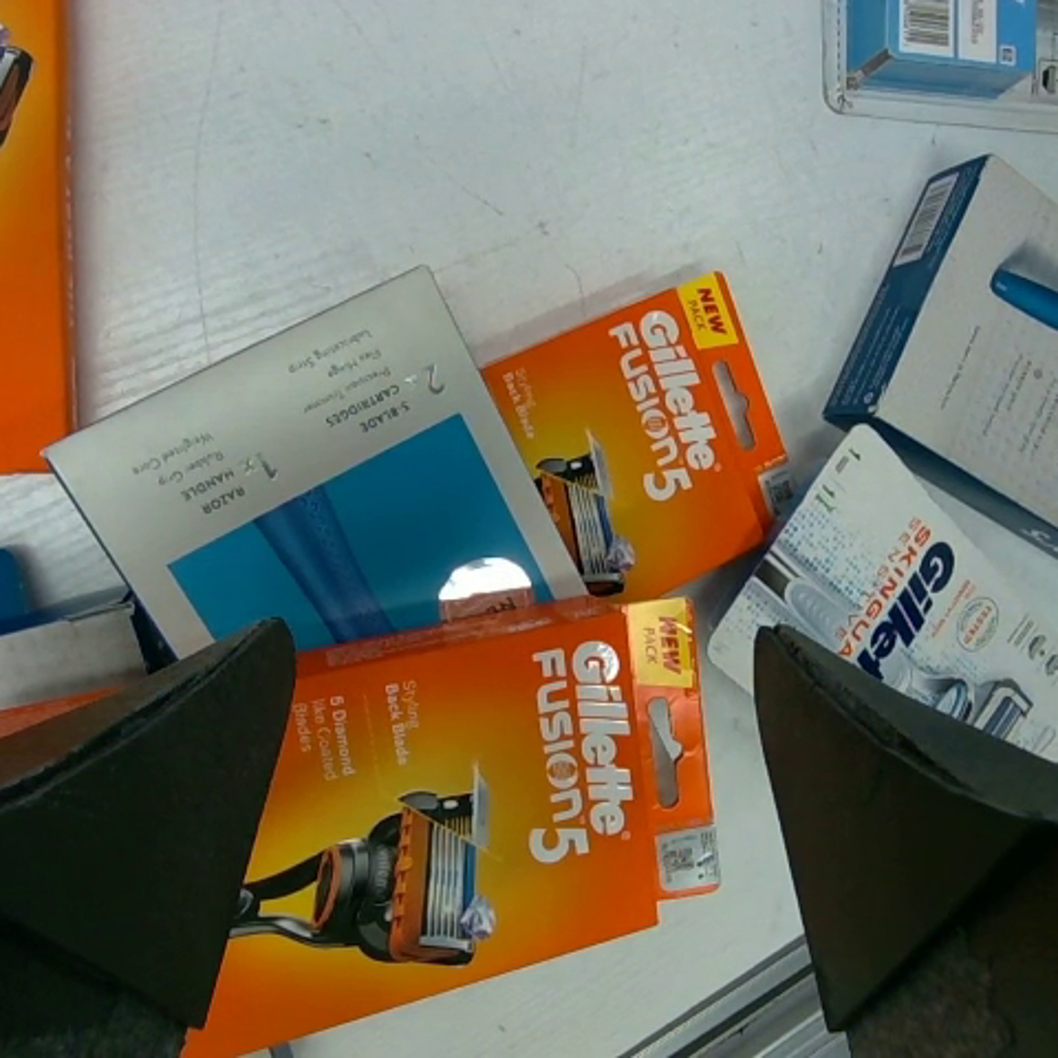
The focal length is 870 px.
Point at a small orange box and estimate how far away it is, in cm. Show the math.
Pixel: (640, 419)
Opposite edges: (601, 320), (706, 570)
Apparent size = sqrt((706 - 601)^2 + (570 - 320)^2) = 271 px
Actual size ≈ 9.6 cm
Distance = focal length * actual size / apparent size = 870 * 9.6 / 271 = 30.8 cm
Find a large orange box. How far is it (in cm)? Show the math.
Pixel: (488, 805)
Opposite edges: (397, 636), (471, 981)
Apparent size = sqrt((471 - 397)^2 + (981 - 636)^2) = 353 px
Actual size ≈ 10.1 cm
Distance = focal length * actual size / apparent size = 870 * 10.1 / 353 = 24.9 cm
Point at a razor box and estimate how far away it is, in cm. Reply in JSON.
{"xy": [1023, 364], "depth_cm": 33.8}
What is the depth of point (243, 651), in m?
0.126
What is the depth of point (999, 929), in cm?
6.8
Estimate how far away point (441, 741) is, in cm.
23.3
